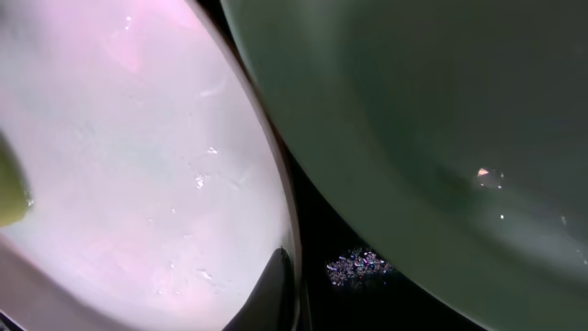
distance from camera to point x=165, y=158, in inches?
4.0
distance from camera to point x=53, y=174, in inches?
4.8
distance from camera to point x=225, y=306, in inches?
4.5
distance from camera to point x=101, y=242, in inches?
5.1
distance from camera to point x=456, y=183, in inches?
3.1
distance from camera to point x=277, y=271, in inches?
3.0
